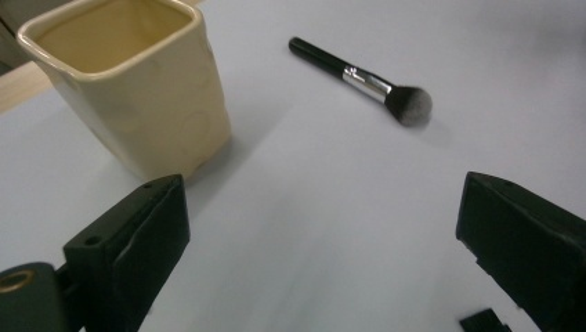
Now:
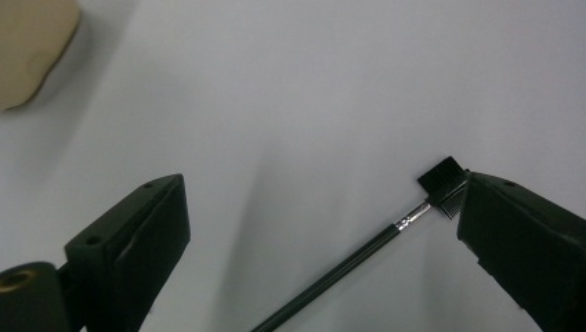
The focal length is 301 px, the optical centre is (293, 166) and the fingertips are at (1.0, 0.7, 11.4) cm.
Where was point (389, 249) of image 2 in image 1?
out of view
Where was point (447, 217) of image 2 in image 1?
out of view
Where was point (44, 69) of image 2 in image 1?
[196, 167]
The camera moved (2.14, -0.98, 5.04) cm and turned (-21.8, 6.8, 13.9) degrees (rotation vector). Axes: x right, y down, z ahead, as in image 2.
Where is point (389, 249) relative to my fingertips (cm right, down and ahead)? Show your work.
Same point in image 1: out of view, so can't triangulate
Estimated depth: about 14.8 cm
Right of the camera = (x - centre x) * depth / focal length = (389 - 293) * 14.8 / 301 = 4.7 cm
Down from the camera = (y - centre y) * depth / focal length = (249 - 166) * 14.8 / 301 = 4.1 cm
From the fingertips = (right, down, depth) - fingertips = (4.7, 4.1, 14.8) - (1.0, 0.7, 11.4) = (3.7, 3.4, 3.4) cm
If I closed now, would that point be between the fingertips? no
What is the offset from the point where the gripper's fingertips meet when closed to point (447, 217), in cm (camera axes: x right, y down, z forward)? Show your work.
Same point in image 1: out of view, so can't triangulate
Estimated depth: about 15.2 cm
Right of the camera = (x - centre x) * depth / focal length = (447 - 293) * 15.2 / 301 = 7.8 cm
Down from the camera = (y - centre y) * depth / focal length = (217 - 166) * 15.2 / 301 = 2.6 cm
From the fingertips = (right, down, depth) - fingertips = (7.8, 2.6, 15.2) - (1.0, 0.7, 11.4) = (6.8, 1.9, 3.8) cm
If I closed now, would that point be between the fingertips? no
